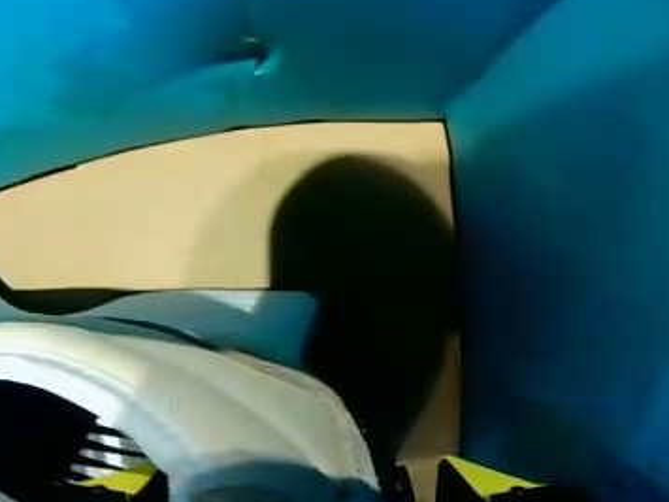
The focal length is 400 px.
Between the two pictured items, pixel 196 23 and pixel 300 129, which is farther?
pixel 300 129

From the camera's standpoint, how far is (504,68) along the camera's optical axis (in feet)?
0.319

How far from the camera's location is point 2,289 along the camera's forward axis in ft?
0.416

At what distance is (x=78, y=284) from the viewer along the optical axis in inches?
5.16

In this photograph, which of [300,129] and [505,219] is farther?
[300,129]

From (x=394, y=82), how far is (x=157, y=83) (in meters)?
0.069

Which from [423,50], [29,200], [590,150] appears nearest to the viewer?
[590,150]

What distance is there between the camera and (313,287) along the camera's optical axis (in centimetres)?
14.0

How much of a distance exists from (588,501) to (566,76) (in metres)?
0.094

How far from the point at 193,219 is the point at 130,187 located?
29 millimetres

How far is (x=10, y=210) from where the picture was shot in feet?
0.424

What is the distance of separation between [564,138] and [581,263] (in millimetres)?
28

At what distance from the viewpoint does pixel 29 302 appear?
128 millimetres

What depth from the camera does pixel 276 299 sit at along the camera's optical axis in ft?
0.446

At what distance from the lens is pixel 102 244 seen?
13.3 cm

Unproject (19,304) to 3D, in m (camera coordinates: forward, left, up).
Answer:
(0.127, 0.132, -0.017)

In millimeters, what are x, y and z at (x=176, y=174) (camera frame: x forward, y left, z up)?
(137, 58, 30)
